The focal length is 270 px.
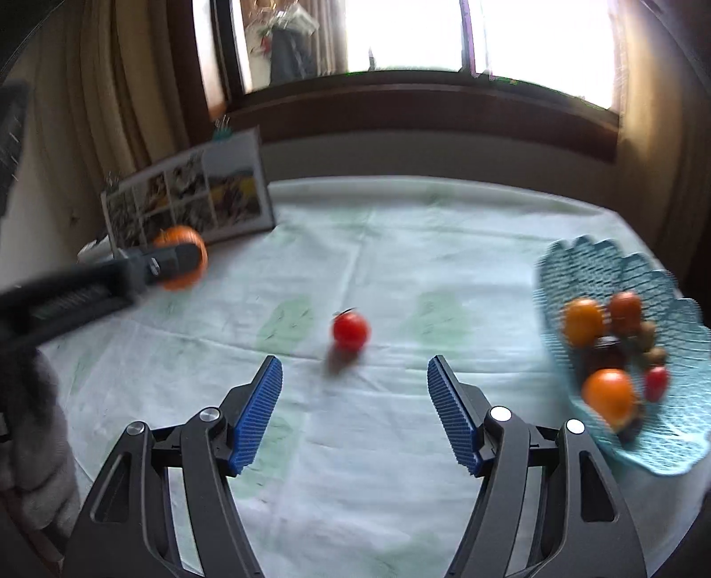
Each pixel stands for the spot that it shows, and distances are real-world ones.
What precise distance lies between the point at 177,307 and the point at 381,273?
0.729 ft

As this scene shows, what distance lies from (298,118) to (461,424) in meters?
0.739

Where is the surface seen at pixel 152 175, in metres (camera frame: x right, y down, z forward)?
(-0.292, -0.171, 0.294)

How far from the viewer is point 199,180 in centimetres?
31.2

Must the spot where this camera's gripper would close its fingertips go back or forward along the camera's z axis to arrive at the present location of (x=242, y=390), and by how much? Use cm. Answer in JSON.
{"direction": "back", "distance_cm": 4.1}

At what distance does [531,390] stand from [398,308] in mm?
125

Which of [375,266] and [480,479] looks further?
[375,266]

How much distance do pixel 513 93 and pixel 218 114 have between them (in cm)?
85.8

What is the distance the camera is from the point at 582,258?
7.08 inches

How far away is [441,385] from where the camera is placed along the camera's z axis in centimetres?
9.7

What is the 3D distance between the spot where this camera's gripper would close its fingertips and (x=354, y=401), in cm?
5.1

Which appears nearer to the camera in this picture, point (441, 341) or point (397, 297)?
point (441, 341)

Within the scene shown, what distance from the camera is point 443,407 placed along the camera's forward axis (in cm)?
9.2

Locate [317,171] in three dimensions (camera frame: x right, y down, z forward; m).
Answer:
(-0.094, -0.324, 0.678)

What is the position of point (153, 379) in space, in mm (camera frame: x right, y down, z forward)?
(-177, 77, 188)

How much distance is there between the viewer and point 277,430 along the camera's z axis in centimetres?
15.6

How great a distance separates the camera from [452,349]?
18.7 cm

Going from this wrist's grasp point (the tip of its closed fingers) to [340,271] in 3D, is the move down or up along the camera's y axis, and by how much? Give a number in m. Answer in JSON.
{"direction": "up", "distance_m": 0.057}

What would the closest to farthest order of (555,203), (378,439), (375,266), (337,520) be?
(337,520) → (378,439) → (375,266) → (555,203)

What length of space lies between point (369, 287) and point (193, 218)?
0.898ft

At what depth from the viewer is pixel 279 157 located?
2.196 ft

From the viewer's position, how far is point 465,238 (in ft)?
0.947

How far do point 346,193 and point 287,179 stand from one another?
0.397m

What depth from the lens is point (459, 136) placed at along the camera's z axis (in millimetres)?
550

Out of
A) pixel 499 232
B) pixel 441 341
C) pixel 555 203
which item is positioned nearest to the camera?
pixel 441 341

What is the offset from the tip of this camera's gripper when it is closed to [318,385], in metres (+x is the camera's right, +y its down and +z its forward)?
(-0.024, 0.027, 0.050)

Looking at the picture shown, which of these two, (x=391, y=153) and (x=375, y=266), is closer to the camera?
(x=375, y=266)
